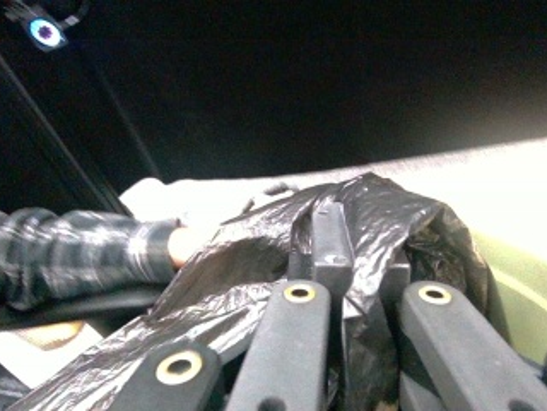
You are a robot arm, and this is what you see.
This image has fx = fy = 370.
Operator: Which of the two, the plaid sleeve located at (x=48, y=249) or the surface at (x=363, y=41), is further from the camera?
[A] the surface at (x=363, y=41) [B] the plaid sleeve located at (x=48, y=249)
Robot: A
Operator: what depth is the surface at (x=235, y=86) at
[A] 59.3cm [B] 115.7cm [C] 225.8cm [D] 440.5cm
Robot: B
Operator: What's the 3D distance the surface at (x=486, y=103) to the plaid sleeve located at (x=48, y=249)?
[A] 236.3cm [B] 117.1cm [C] 962.9cm [D] 477.0cm
Robot: B
Operator: State how much farther from the camera the surface at (x=390, y=47) is than the surface at (x=501, y=279).
[A] 39.0cm [B] 171.6cm [C] 359.9cm [D] 81.8cm
Robot: D
Operator: What's the z-distance of the surface at (x=525, y=226) from the camera?
[A] 64.5cm [B] 100.6cm [C] 41.4cm
Robot: C
Operator: What's the camera depth reading for the surface at (x=486, y=103)?
[A] 108.6cm [B] 194.1cm
Robot: A
Operator: What's the distance between the surface at (x=525, y=226) and the surface at (x=501, y=279)?
[A] 27.5cm [B] 13.6cm [C] 55.5cm
Robot: A
Operator: Tell me the distance from the camera to the surface at (x=464, y=57).
[A] 46.2cm [B] 100.7cm
Robot: B
